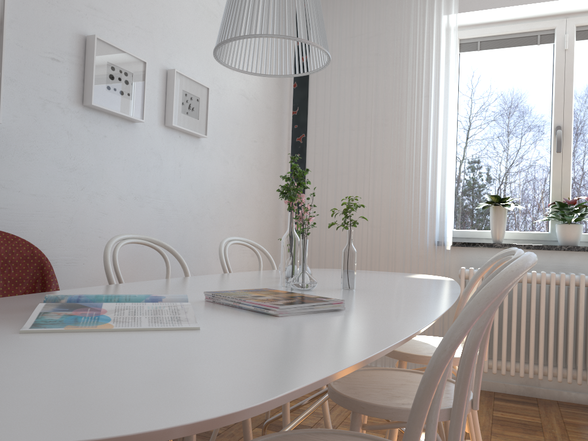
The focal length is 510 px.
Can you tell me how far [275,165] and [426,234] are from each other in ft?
3.78

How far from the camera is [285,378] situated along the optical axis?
1.85 feet

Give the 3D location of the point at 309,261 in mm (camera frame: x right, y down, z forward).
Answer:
(110, 232, 3669)

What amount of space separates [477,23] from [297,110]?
4.53ft

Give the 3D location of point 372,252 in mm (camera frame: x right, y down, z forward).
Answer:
(533, 160, 3462)

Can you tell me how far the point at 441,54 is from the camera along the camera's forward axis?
3316 mm

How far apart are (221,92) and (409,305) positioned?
6.79 ft

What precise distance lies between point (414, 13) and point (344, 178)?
3.89 feet

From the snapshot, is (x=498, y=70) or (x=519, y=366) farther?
(x=498, y=70)

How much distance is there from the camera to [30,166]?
1771mm

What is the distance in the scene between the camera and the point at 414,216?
3.36 meters

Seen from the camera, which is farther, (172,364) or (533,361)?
(533,361)

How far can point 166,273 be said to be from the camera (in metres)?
1.90

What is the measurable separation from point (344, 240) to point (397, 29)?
147 cm

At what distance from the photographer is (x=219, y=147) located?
2922mm

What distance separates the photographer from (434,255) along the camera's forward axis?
333 centimetres

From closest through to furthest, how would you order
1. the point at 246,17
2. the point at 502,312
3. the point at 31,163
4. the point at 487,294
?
1. the point at 487,294
2. the point at 246,17
3. the point at 31,163
4. the point at 502,312

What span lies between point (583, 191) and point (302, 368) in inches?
129

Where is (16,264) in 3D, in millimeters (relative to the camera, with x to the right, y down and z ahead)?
(-782, 99, 1435)

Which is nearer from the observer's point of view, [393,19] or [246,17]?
[246,17]

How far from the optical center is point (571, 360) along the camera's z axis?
2866 mm

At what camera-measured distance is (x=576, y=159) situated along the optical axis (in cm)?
331

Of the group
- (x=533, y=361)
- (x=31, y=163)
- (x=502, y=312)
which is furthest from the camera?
(x=502, y=312)
